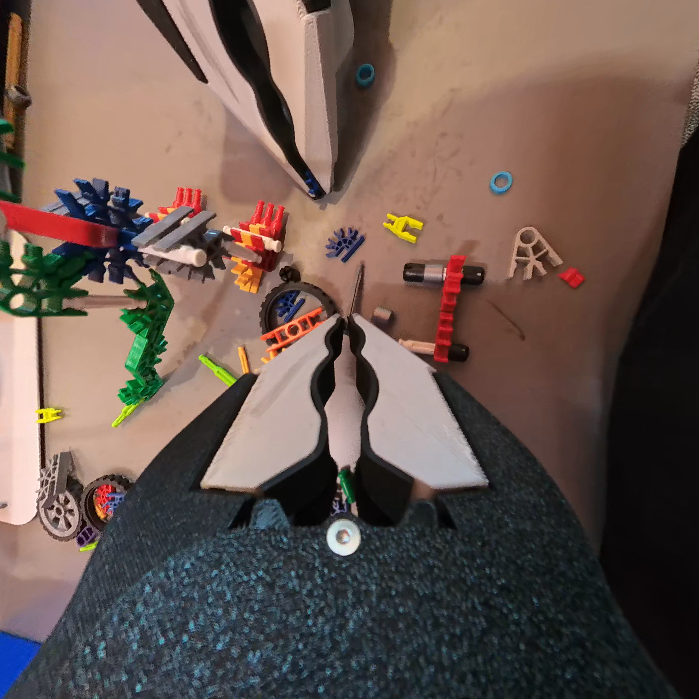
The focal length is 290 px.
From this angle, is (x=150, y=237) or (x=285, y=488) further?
(x=150, y=237)

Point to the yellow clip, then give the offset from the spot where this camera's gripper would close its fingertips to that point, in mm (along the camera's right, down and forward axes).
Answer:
[403, 226], offset (27, -48, -1)

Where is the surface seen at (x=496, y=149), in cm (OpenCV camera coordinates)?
(7.2, -9.8, 14.3)

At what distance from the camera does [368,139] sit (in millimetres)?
156

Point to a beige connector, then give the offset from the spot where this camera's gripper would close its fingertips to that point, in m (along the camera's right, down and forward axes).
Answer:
[531, 257], offset (0.084, -0.027, -0.015)

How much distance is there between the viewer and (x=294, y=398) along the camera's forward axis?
0.281 ft

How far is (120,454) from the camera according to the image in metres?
0.207

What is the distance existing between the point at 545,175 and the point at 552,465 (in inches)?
5.50

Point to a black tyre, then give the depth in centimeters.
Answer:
(272,302), 16.7 centimeters

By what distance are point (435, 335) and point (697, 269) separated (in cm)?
9.5

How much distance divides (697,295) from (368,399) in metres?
0.118

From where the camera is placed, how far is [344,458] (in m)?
0.169

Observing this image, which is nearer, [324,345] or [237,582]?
[237,582]

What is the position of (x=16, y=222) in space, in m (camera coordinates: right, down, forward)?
(-0.084, -0.032, 0.074)

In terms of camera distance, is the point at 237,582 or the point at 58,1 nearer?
the point at 237,582

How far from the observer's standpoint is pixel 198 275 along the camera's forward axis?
121mm

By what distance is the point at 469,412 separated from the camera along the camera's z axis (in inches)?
3.19

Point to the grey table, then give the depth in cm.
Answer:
(529, 113), 13.9 cm

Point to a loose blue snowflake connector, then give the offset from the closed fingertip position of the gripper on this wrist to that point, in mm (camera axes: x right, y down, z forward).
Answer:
(344, 244), offset (-3, -42, 7)

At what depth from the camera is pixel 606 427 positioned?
139 millimetres

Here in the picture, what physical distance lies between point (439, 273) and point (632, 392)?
0.096 m

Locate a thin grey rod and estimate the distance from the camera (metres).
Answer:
(355,289), 0.160 metres

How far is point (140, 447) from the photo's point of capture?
20.3cm
